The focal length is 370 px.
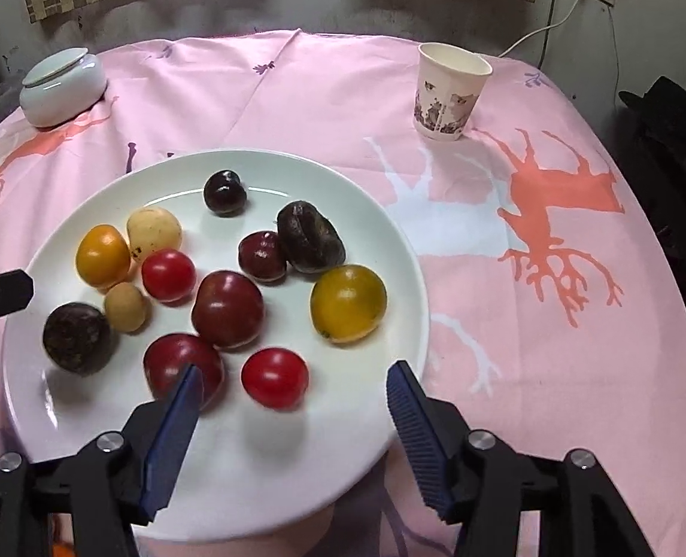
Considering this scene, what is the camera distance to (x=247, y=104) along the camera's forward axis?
1.192 ft

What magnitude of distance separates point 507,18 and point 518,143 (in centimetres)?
76.8

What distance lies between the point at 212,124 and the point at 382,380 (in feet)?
1.01

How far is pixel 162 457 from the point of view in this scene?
73 mm

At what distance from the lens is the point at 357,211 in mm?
234

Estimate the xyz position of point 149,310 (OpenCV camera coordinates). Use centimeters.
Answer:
(-11.9, 2.0, 20.5)

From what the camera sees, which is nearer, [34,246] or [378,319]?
[378,319]

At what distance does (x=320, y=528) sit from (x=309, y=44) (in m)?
0.57

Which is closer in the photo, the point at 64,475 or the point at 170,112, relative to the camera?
the point at 64,475

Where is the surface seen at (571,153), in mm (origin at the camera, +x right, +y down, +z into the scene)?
(252, -131, 326)

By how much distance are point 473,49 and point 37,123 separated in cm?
105.1

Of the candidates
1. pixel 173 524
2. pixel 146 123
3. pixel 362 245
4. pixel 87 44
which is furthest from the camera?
pixel 87 44

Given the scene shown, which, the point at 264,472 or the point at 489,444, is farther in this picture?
the point at 264,472

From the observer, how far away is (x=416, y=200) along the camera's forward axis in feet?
0.92

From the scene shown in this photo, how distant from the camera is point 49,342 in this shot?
0.16m

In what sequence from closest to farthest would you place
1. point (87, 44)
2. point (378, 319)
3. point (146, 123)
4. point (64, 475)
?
point (64, 475), point (378, 319), point (146, 123), point (87, 44)

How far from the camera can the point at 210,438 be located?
0.542 feet

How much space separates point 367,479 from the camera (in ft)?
0.54

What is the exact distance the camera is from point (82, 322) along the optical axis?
170 mm

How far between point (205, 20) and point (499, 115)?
0.95 m

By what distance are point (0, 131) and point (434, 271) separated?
0.64 metres

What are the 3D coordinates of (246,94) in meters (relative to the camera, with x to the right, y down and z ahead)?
(-0.106, -0.213, 0.376)

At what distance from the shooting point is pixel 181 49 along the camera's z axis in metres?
0.47
